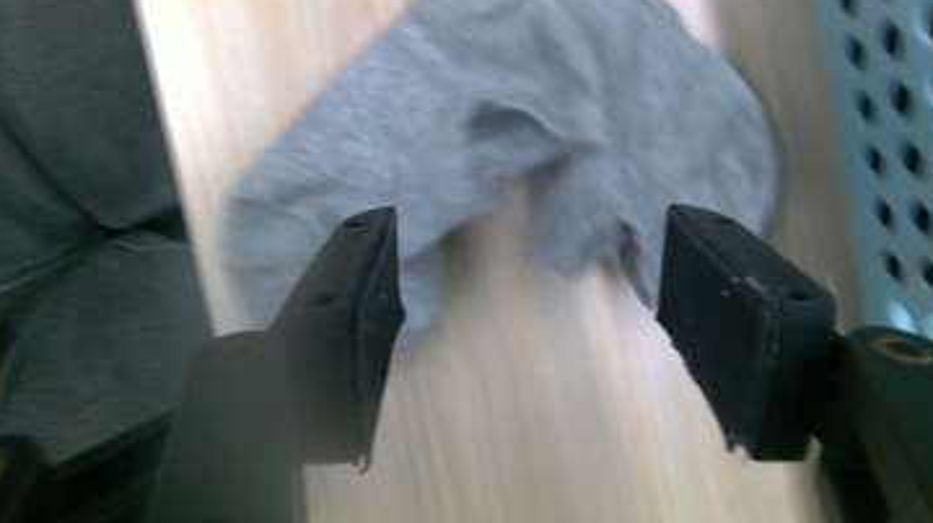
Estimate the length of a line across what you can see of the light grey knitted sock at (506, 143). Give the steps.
Actual size ≈ 16.0 cm
Endpoints: (239, 181), (757, 108)
Size in the image = √((757 − 239)² + (181 − 108)²) = 523 px
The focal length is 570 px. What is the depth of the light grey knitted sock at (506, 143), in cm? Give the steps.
Depth = focal length × actual size / size in the image = 570 × 16.0 / 523 = 17.4 cm
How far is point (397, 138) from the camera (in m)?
0.176
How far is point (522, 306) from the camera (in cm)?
18.7
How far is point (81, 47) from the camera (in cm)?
27.4
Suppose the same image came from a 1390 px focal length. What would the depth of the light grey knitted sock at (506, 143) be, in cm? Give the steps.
Depth = focal length × actual size / size in the image = 1390 × 16.0 / 523 = 42.5 cm
